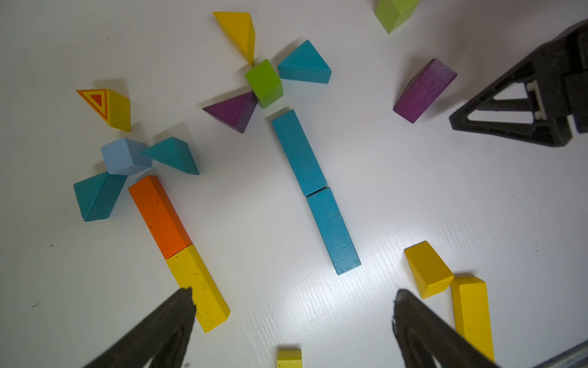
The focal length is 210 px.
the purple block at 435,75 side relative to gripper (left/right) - right
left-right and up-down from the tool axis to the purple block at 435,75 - right 6 inches, up 3 inches
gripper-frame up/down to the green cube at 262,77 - up 3 inches
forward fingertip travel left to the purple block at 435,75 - 7 inches
